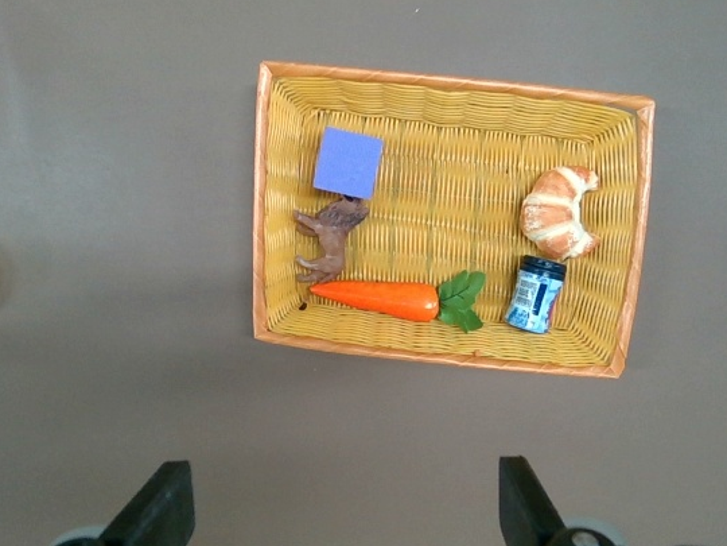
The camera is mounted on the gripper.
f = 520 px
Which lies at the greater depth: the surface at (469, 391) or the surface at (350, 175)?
The surface at (469, 391).
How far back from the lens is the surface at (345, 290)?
Around 58.2 cm.
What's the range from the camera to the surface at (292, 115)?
Around 55.5 cm.
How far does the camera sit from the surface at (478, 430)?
Around 61.5 cm.
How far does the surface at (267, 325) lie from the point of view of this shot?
Around 55.3 cm.
